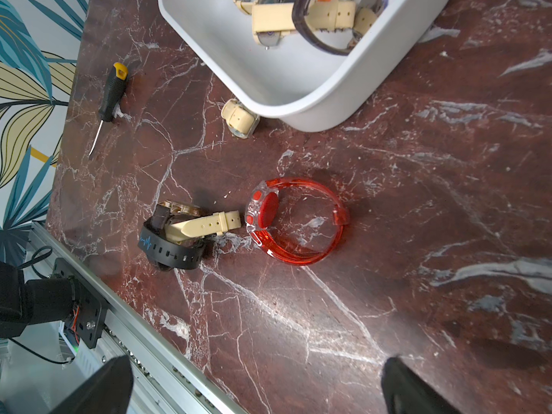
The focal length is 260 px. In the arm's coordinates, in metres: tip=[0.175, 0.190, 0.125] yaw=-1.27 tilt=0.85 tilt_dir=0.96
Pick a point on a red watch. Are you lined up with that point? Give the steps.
Red watch: at (261, 208)
Spot straight below the gripper: (343, 321)
Offset right in the picture ≈ -0.049 m
Offset up in the picture ≈ 0.078 m
Picture right, in the arm's axes = (cos(yaw), sin(yaw)) = (cos(-1.27), sin(-1.27)) = (0.296, -0.955)
Picture up, in the arm's axes = (-sin(yaw), cos(yaw)) = (0.955, 0.296)
Move = offset right × picture right + offset up × picture up = -0.049 × (0.296, -0.955) + 0.078 × (0.955, 0.296) = (0.060, 0.070) m
Target = tip + move = (0.175, 0.190) + (0.060, 0.070) = (0.235, 0.260) m
Length of the move = √(0.060² + 0.070²) = 0.092 m
Lined up (within 0.02 m)? 0.092 ≥ 0.02, so no
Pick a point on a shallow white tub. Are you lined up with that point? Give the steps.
Shallow white tub: at (320, 88)
Spot straight below the gripper: (343, 321)
Offset right in the picture ≈ 0.015 m (measured in the arm's xy plane; from this camera angle, the point appears left of the landing spot)
Offset up in the picture ≈ 0.128 m
Picture right, in the arm's axes = (cos(yaw), sin(yaw)) = (cos(-1.27), sin(-1.27)) = (0.296, -0.955)
Picture up, in the arm's axes = (-sin(yaw), cos(yaw)) = (0.955, 0.296)
Move = offset right × picture right + offset up × picture up = 0.015 × (0.296, -0.955) + 0.128 × (0.955, 0.296) = (0.127, 0.024) m
Target = tip + move = (0.175, 0.190) + (0.127, 0.024) = (0.302, 0.214) m
Length of the move = √(0.127² + 0.024²) = 0.129 m
Lined up (within 0.02 m)? 0.129 ≥ 0.02, so no
